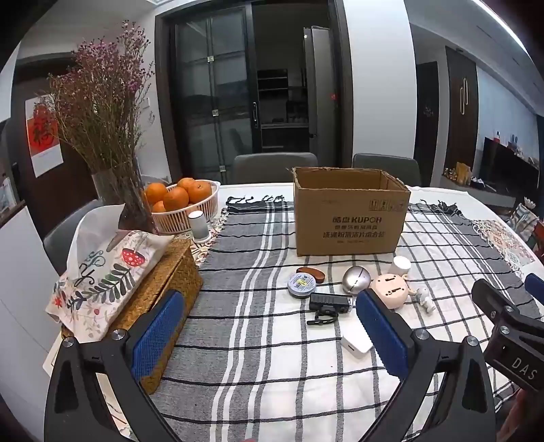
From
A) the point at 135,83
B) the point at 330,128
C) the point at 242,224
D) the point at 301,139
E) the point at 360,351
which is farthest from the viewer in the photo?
the point at 301,139

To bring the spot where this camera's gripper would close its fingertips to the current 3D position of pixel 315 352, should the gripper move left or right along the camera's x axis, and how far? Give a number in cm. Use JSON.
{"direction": "right", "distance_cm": 6.5}

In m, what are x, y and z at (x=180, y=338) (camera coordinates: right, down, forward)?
(-0.142, 0.171, 0.279)

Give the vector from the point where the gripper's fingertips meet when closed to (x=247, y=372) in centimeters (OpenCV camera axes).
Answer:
(-3.0, 15.7, 10.5)

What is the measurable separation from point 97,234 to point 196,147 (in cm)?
169.8

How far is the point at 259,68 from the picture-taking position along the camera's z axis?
275.6cm

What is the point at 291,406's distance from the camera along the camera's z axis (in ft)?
0.626

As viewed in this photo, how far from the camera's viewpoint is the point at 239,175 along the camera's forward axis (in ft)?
2.803

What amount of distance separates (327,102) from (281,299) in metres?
1.727

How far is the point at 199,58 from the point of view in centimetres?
121.9

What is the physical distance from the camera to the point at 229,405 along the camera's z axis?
193 mm

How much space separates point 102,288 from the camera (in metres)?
0.197

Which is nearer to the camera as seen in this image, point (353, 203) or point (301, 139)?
point (353, 203)

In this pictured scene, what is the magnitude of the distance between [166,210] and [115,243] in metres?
0.285

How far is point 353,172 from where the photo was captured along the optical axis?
1.525 feet

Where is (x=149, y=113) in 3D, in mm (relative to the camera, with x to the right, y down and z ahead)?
(-1044, -1028, 1389)

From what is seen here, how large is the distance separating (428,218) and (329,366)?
57.5 centimetres

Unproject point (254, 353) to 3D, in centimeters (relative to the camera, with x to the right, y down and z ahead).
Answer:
(-2.1, 17.5, 26.1)

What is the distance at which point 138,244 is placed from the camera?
0.262m

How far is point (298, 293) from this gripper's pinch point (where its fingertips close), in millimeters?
223

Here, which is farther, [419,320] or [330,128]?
[330,128]

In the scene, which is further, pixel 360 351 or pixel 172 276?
pixel 172 276

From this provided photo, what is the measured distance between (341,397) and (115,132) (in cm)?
58.2

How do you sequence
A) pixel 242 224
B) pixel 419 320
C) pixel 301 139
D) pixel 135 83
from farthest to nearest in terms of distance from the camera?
pixel 301 139 → pixel 242 224 → pixel 135 83 → pixel 419 320

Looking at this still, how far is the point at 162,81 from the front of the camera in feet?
4.085

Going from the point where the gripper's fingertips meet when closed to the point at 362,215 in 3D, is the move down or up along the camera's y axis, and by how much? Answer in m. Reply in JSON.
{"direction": "up", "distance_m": 0.065}

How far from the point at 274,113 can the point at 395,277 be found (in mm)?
3670
